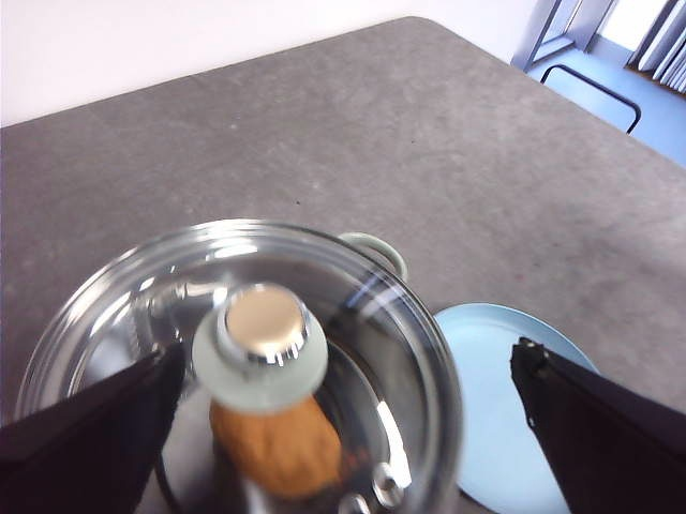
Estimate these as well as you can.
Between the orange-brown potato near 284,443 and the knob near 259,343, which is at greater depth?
orange-brown potato

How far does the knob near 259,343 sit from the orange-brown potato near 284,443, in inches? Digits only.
3.6

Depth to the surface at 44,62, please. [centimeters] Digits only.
56.4

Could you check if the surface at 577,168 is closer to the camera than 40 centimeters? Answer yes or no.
No

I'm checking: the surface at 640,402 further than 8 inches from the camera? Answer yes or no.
No

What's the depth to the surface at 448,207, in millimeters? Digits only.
632

